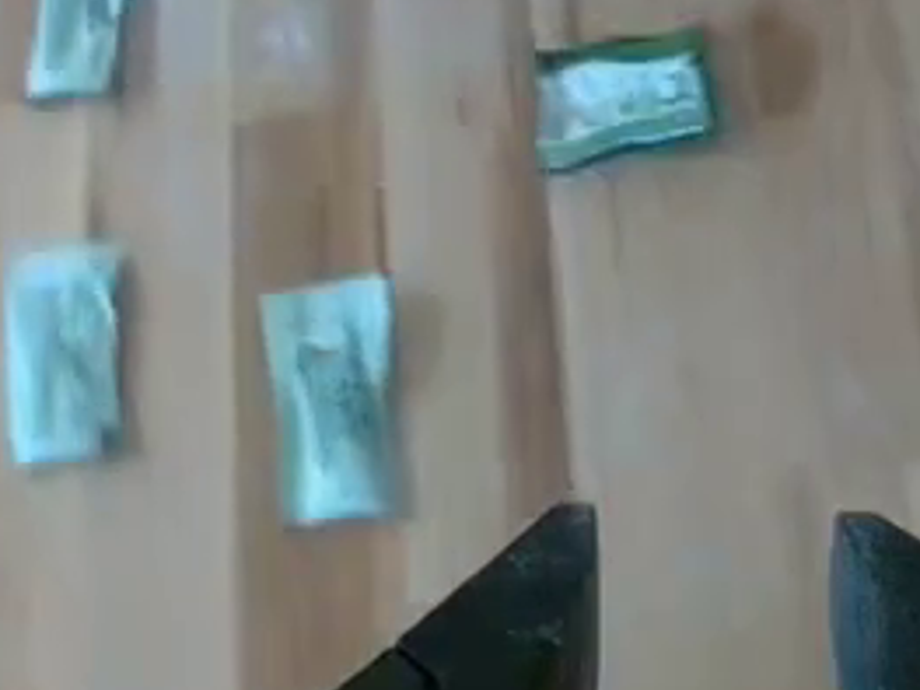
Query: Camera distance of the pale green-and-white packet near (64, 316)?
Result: 12.0 in.
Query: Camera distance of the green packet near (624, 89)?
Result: 11.6 in.
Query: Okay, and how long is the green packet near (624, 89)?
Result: 1.8 in.
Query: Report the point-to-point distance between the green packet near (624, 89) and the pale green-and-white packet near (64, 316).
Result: 6.4 in.
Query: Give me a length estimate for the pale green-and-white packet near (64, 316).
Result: 2.4 in.
